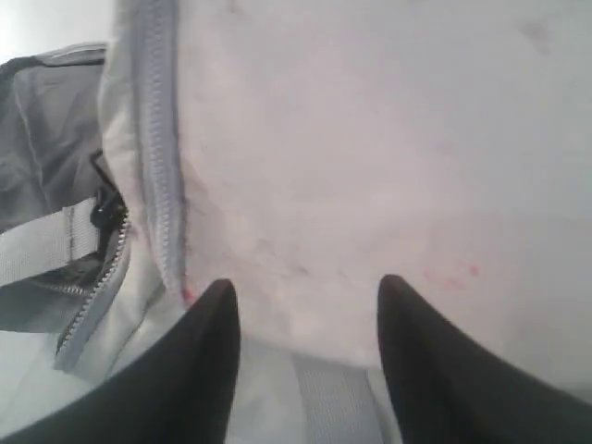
Which one's further back, the surface at (550,270) or the surface at (355,43)?

surface at (355,43)

Which one's further back, the grey zipper at (158,139) or the surface at (171,339)?

grey zipper at (158,139)

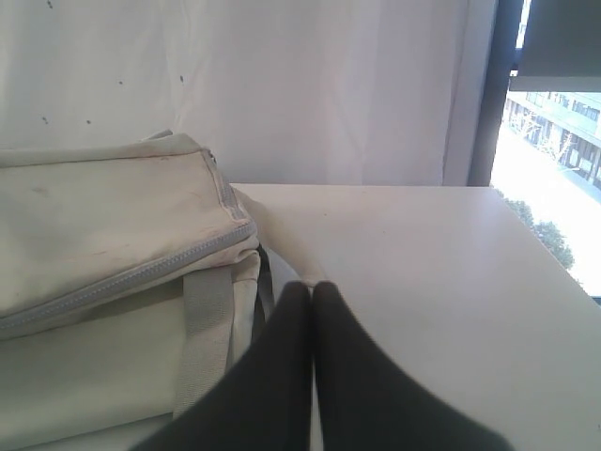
Which one's further back, the surface at (439,386) or the surface at (185,193)?

surface at (185,193)

Which one's further back, the surface at (338,217) or the surface at (387,436)?

surface at (338,217)

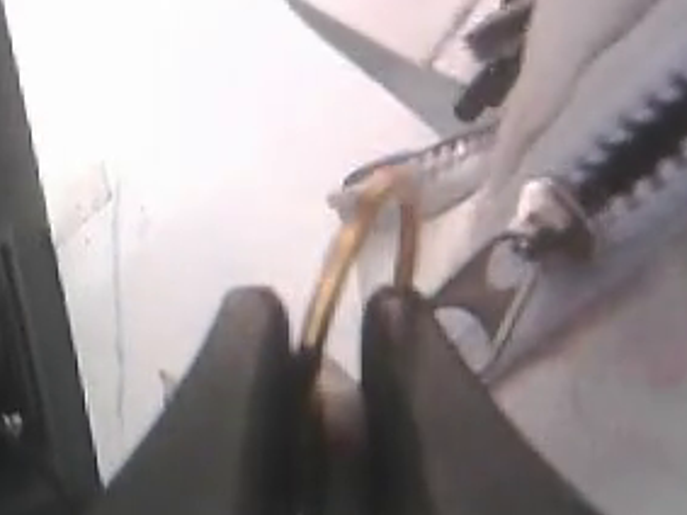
Which one's further back, the surface at (275,222) or the surface at (35,49)?

surface at (35,49)

Which one's further back, the surface at (311,6) or the surface at (66,30)?

surface at (66,30)

